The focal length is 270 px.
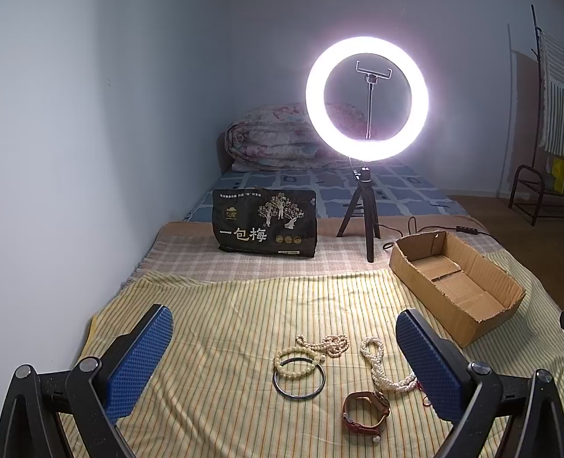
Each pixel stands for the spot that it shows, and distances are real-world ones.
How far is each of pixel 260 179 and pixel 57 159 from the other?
2.998 feet

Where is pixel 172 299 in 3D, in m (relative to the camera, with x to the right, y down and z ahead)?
(-0.210, 0.134, 0.474)

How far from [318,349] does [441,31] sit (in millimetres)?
2087

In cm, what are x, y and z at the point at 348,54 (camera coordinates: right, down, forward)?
(12.6, -33.1, 42.2)

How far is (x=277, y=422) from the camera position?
0.885 ft

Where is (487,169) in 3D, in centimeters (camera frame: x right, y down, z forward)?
(168.9, -49.5, 170.6)

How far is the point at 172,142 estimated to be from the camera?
0.779m

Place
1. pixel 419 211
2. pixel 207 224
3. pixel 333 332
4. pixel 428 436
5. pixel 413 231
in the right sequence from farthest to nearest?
pixel 419 211
pixel 207 224
pixel 413 231
pixel 333 332
pixel 428 436

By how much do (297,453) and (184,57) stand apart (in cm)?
111.3

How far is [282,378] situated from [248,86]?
5.557 feet

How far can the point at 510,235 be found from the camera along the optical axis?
124.9cm

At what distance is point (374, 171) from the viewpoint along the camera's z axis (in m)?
1.280

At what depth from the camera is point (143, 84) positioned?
56.9 centimetres

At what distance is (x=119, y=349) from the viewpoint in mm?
71

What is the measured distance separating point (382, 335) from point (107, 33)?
80.1 cm

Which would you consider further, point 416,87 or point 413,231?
point 413,231

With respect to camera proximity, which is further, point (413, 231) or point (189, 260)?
point (413, 231)

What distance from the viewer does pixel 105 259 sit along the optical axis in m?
0.462

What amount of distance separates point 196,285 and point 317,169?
94.4cm

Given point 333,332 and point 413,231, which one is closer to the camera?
point 333,332

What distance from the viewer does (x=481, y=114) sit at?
1509mm

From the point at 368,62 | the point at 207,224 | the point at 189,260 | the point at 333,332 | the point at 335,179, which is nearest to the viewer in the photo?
the point at 333,332

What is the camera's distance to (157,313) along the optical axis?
9.3cm
